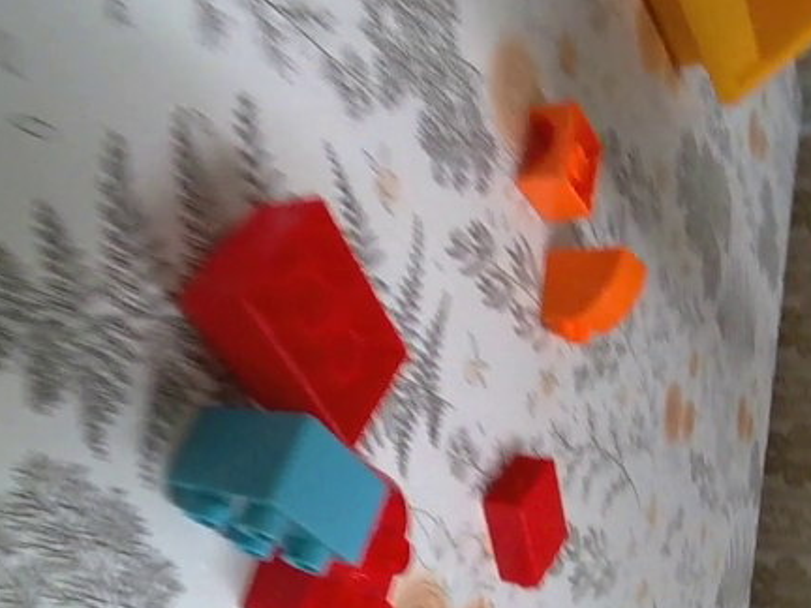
Would you say the red block at pixel (284, 304) is wider than 100 millimetres? Answer yes or no. no
Would the light blue lego at pixel (267, 479) turn out too wide for fingers spreading to 20 millimetres? Answer yes or no. yes
Considering the location of the light blue lego at pixel (267, 479), what displacement along the camera's left/right, up/down and forward/back would the red block at pixel (284, 304) need to reach it? Use millimetres. 2 millimetres to the left, 34 millimetres down, 9 millimetres back
